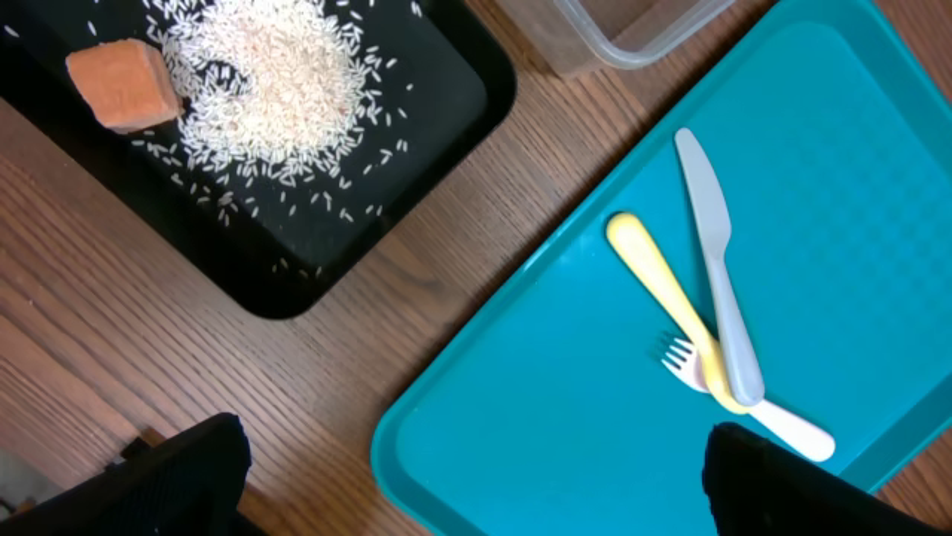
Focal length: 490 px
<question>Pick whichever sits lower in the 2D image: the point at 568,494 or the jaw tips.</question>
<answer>The point at 568,494 is lower in the 2D image.</answer>
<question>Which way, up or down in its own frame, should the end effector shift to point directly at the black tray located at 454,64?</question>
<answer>Shift up.</answer>
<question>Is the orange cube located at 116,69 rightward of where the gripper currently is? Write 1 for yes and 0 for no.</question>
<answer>0</answer>
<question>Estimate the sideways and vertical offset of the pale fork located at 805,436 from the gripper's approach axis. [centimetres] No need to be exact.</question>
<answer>Go 23 centimetres to the right and 18 centimetres down.</answer>
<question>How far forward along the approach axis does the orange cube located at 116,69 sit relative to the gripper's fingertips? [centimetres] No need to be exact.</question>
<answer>Still 18 centimetres.</answer>
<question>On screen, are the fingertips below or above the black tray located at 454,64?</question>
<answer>The fingertips appear below the black tray located at 454,64 in the photo.</answer>
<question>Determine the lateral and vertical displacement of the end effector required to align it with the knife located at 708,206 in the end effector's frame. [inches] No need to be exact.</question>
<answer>The in-plane displacement from the gripper axis to the knife located at 708,206 amounts to 6 inches to the right and 1 inch down.</answer>
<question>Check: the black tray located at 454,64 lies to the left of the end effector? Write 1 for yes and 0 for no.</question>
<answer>1</answer>
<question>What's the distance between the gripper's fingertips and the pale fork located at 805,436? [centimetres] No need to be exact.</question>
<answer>34 centimetres in a straight line.</answer>
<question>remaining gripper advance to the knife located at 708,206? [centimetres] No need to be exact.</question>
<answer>Roughly 21 centimetres ahead of the tips.</answer>
